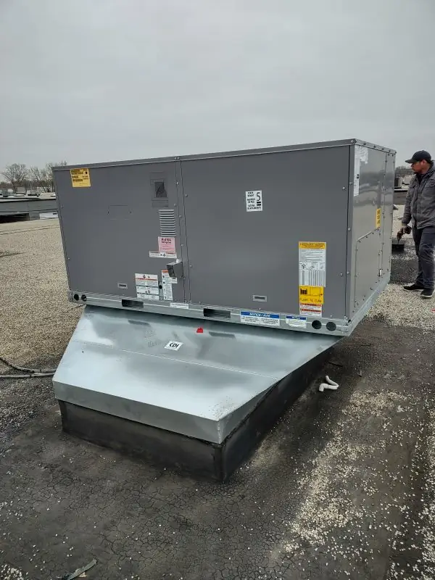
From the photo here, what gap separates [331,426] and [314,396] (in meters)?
0.44

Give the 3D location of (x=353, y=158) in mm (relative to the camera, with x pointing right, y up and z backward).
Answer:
(735, 712, -2193)

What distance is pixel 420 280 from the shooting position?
594 centimetres

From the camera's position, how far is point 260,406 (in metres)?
2.58

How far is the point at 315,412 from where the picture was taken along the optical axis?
9.96 feet

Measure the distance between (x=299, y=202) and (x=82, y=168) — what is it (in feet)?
5.48

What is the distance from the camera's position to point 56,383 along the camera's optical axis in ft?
9.02

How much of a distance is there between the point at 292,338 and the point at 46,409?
6.66 ft

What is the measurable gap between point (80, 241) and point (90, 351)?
900 mm

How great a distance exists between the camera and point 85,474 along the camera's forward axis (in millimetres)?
2465

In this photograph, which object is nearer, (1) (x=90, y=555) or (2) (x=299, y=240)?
(1) (x=90, y=555)

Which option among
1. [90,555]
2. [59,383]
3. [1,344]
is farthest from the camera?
[1,344]

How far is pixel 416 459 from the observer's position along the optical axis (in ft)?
8.06

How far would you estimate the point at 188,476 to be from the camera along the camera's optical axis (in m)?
2.40

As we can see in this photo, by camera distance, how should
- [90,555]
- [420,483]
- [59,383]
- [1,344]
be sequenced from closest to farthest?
[90,555], [420,483], [59,383], [1,344]

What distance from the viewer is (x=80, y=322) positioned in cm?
334

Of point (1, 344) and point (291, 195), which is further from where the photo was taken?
point (1, 344)

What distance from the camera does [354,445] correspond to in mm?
2631

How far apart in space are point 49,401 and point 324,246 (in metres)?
2.51

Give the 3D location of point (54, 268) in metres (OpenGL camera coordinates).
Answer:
(-3.55, 0.46, -8.80)

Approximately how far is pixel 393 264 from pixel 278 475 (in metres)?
6.42

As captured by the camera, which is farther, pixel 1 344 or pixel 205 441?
pixel 1 344

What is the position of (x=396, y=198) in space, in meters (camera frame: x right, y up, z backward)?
(8.72, 4.46, -19.70)
